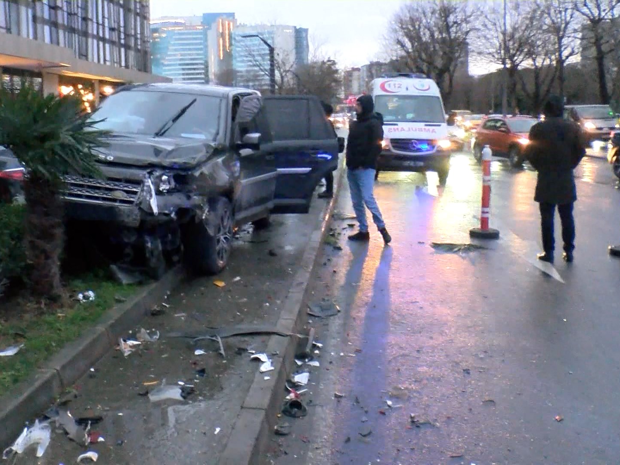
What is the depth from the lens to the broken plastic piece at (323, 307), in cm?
727.3
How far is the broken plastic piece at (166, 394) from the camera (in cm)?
488.3
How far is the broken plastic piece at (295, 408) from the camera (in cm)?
485.9
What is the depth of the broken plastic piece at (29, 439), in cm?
414.8
